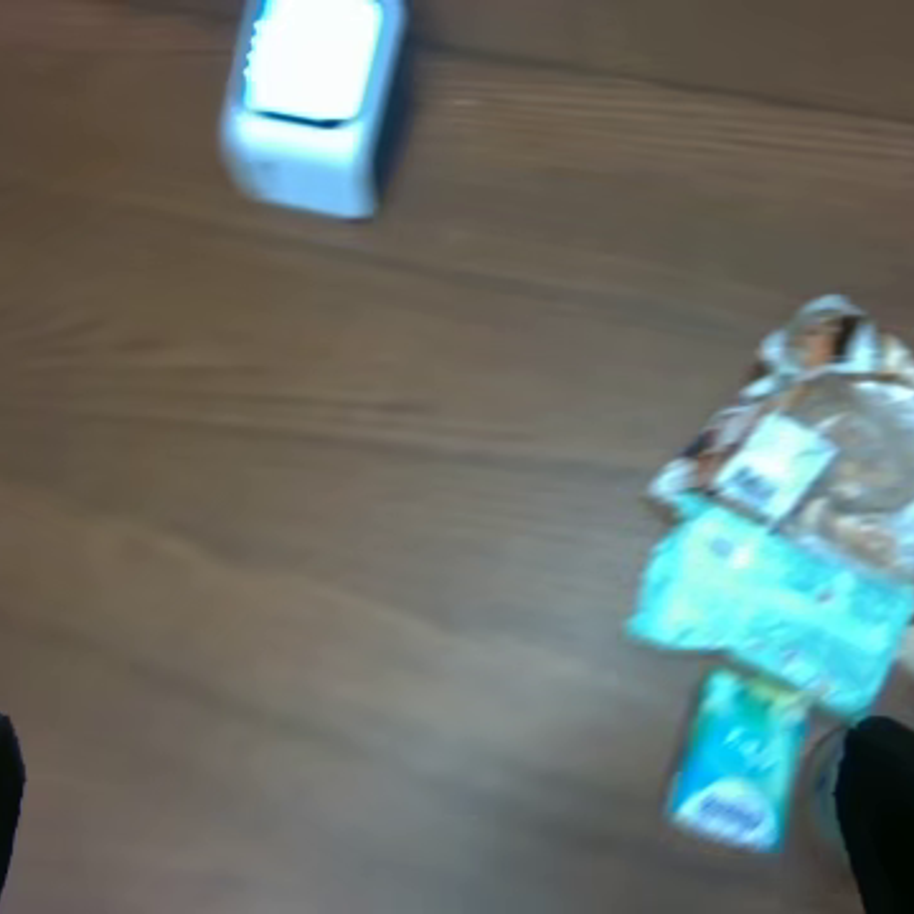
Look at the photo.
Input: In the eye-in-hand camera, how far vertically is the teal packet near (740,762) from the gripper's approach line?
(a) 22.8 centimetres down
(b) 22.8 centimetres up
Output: a
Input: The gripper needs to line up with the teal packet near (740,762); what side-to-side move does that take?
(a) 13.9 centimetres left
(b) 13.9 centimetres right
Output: b
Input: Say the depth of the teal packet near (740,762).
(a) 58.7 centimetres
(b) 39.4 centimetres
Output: b
